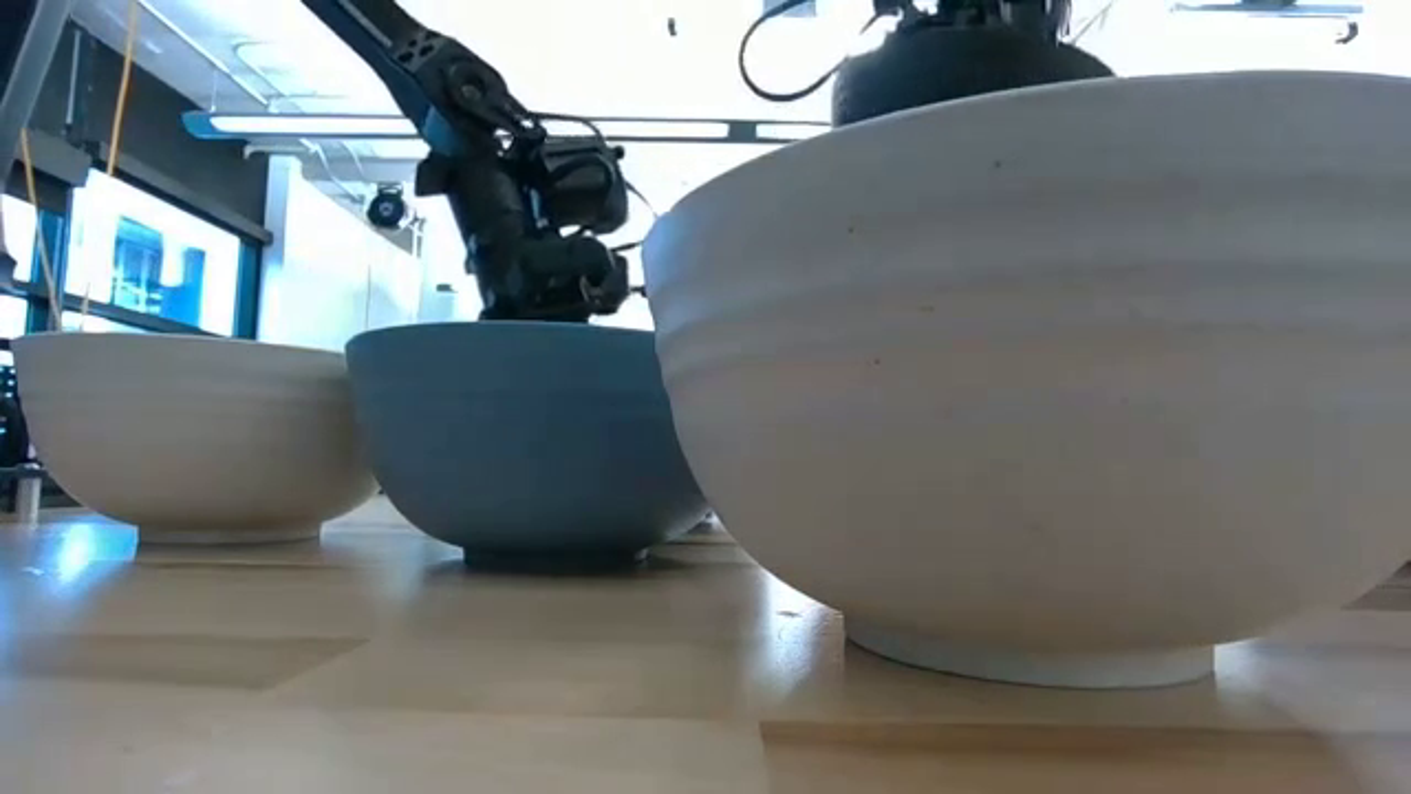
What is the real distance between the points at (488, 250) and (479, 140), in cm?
8.8
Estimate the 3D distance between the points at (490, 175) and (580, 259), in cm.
12.5
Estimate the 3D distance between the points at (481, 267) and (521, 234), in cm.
3.6
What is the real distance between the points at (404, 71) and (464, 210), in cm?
9.9
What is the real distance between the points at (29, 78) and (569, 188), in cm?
31.7
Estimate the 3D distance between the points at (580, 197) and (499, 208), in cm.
6.8
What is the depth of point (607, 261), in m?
0.459
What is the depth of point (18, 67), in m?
0.400
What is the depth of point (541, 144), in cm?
53.9
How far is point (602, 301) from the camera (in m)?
0.562
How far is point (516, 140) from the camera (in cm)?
52.8
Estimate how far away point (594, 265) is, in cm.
45.4
